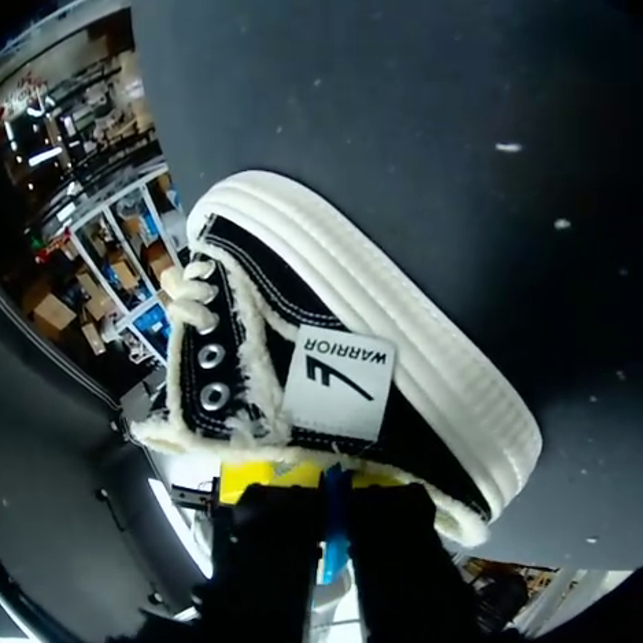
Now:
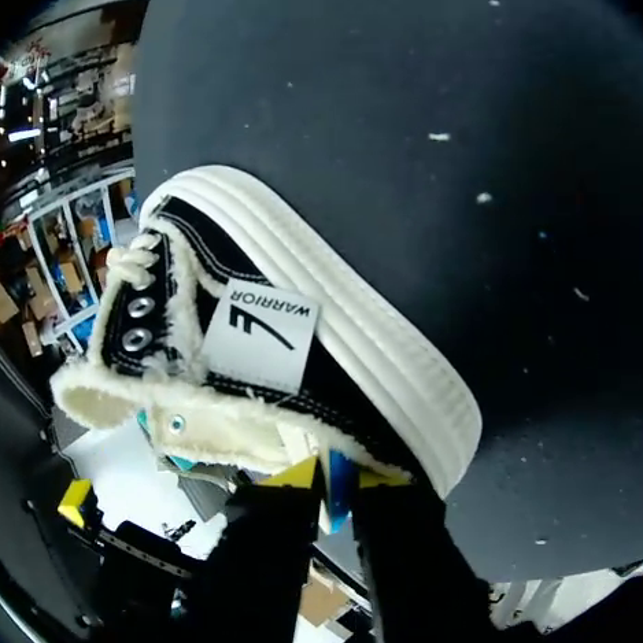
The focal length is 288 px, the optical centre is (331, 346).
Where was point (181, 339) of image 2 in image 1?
[260, 393]
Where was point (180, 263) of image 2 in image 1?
[243, 301]
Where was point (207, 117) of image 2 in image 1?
[233, 123]
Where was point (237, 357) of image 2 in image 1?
[319, 410]
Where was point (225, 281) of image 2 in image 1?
[295, 324]
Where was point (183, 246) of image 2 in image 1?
[242, 278]
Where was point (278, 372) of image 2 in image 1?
[359, 422]
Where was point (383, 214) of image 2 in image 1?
[456, 242]
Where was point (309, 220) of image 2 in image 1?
[372, 237]
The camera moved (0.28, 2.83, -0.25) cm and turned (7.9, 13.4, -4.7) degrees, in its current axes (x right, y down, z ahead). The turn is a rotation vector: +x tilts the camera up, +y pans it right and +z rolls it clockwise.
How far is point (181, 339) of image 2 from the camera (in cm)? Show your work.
Match in image 1: (260, 393)
Lens distortion: too large to triangulate
Estimated depth ≈ 8.8 cm
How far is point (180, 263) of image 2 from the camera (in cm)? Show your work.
Match in image 1: (243, 301)
Lens distortion: too large to triangulate
Estimated depth ≈ 10.7 cm
